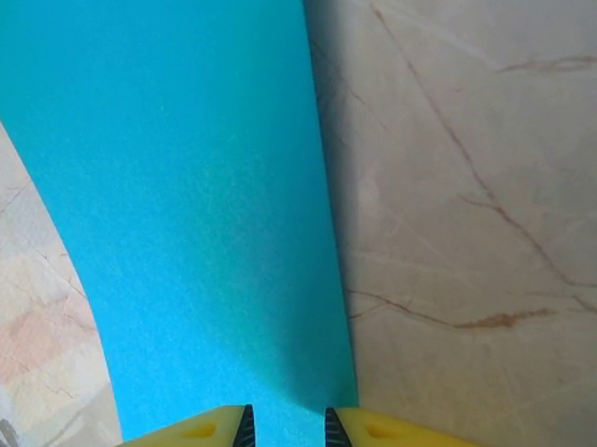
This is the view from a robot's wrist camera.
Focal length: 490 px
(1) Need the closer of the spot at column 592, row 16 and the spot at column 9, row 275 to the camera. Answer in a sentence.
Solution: The spot at column 592, row 16 is closer to the camera.
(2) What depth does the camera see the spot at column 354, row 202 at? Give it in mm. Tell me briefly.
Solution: Close to 71 mm.
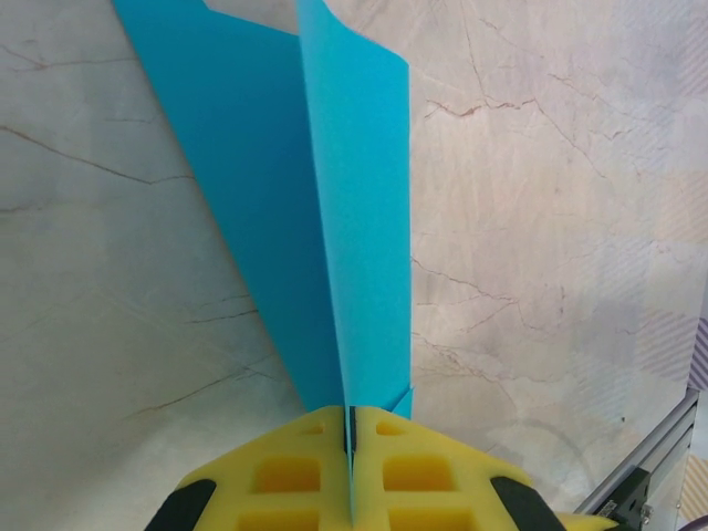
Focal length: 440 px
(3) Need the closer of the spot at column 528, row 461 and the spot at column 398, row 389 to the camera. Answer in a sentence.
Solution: The spot at column 398, row 389 is closer to the camera.
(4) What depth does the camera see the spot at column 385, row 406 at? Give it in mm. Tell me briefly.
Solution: Close to 146 mm.
